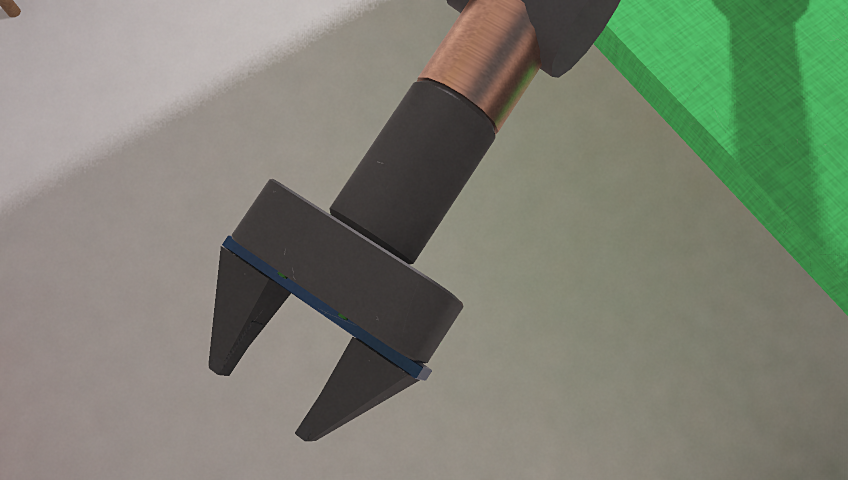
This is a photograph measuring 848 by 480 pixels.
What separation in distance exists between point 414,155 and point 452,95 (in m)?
0.032

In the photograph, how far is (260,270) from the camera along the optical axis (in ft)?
1.111

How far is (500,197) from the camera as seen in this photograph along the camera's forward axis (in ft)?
4.639

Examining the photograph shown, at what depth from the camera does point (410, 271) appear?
306 mm

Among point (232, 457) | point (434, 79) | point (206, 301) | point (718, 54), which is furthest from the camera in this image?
point (206, 301)

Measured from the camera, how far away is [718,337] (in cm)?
131.3

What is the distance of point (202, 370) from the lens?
1298 millimetres

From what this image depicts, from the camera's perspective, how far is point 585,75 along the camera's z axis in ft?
4.957

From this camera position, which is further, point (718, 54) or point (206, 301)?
point (206, 301)

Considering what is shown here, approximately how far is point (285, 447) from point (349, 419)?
0.982m

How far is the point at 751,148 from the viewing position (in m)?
0.540

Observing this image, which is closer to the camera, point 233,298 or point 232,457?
point 233,298

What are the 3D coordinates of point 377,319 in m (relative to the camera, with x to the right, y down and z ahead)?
(-0.019, 0.033, 0.304)

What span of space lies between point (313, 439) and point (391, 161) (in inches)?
4.97

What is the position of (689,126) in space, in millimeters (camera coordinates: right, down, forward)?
(200, -86, 558)

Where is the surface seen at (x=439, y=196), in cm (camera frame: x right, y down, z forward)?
(0.7, -1.9, 32.8)

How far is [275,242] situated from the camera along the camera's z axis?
0.322 metres

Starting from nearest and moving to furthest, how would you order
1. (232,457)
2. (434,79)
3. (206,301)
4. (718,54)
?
(434,79) → (718,54) → (232,457) → (206,301)

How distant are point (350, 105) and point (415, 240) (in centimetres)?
120.1

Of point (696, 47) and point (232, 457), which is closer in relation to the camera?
point (696, 47)

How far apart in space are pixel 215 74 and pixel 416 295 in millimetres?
1336

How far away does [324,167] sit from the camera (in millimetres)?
1439

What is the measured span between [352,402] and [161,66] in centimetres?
138.1
